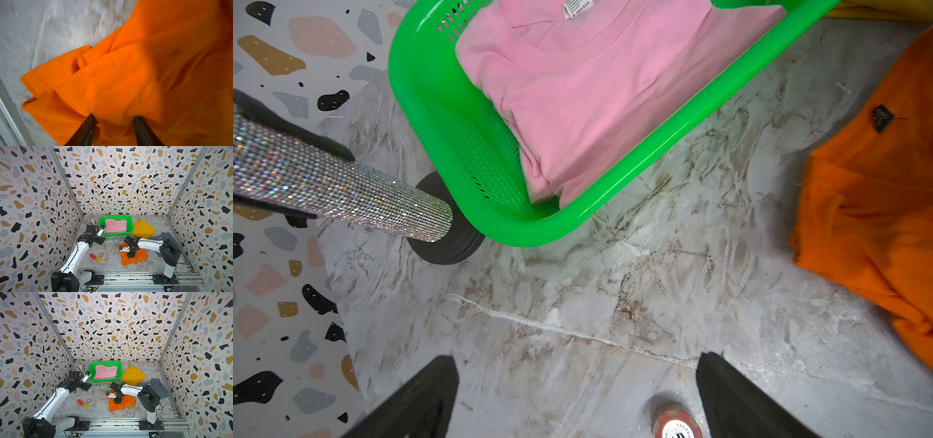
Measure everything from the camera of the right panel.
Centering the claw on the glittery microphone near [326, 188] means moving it 5.5 inches left and 1.7 inches up.
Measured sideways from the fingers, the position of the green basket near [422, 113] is 5.6 inches left.
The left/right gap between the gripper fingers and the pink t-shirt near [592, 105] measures 0.6 inches right.
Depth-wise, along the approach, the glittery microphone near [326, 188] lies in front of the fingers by 2.7 inches.
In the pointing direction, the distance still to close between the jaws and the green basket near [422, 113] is 7.0 inches.
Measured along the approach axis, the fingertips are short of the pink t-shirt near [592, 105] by 8.9 inches.
